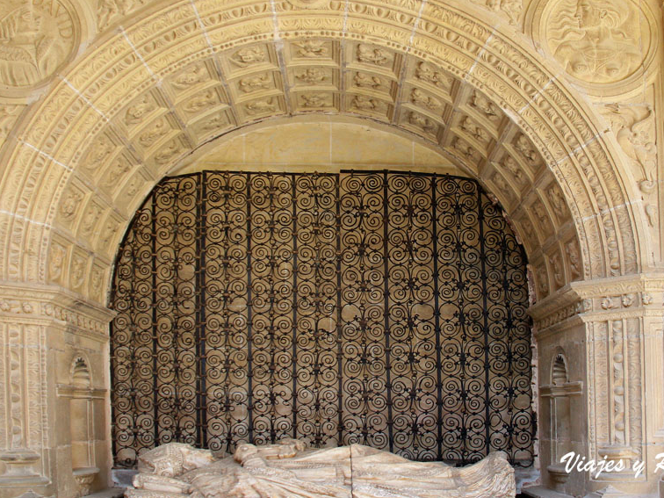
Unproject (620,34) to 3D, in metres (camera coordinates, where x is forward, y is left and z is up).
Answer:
(7.47, -2.27, 1.69)

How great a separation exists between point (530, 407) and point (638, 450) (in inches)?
80.9

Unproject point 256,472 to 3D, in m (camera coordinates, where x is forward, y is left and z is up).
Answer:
(7.34, 0.59, -1.75)

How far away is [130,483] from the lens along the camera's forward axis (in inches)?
349

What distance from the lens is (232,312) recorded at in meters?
9.14

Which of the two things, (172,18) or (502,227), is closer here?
(172,18)

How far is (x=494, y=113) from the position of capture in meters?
7.86

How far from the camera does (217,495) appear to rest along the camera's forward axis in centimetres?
725

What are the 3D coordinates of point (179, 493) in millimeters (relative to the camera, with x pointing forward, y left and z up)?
(7393, 1201, -1924)

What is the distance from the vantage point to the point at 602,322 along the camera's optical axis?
7.26 meters

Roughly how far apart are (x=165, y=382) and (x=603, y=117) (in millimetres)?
4693

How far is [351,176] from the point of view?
30.6 feet

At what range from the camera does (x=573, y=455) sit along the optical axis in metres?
7.57

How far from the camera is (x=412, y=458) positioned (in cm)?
905

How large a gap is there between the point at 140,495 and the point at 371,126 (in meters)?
4.25

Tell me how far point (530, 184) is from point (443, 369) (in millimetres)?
2051

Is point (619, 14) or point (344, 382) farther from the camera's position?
point (344, 382)

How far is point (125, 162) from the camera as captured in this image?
8.49m

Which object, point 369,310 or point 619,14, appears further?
point 369,310

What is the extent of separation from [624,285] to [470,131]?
2.13 m

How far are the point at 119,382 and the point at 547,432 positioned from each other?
402 centimetres
